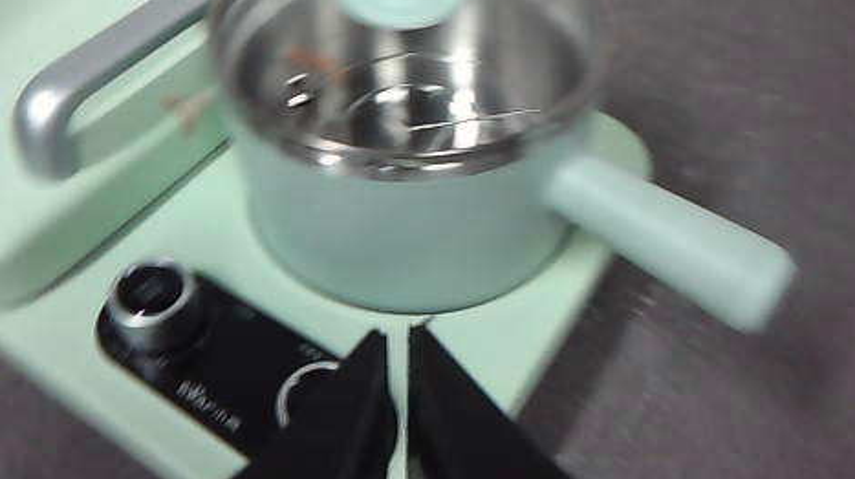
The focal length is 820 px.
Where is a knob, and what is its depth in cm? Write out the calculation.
Location: (156, 311)
Edges: (107, 315), (198, 298)
Size in the image = √((198 − 107)² + (315 − 298)²) = 93 px
Physical size ≈ 3.4 cm
Distance = focal length × physical size / size in the image = 820 × 3.4 / 93 = 30.0 cm
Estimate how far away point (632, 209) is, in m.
0.291
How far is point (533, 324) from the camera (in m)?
0.328
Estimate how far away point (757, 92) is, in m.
0.504
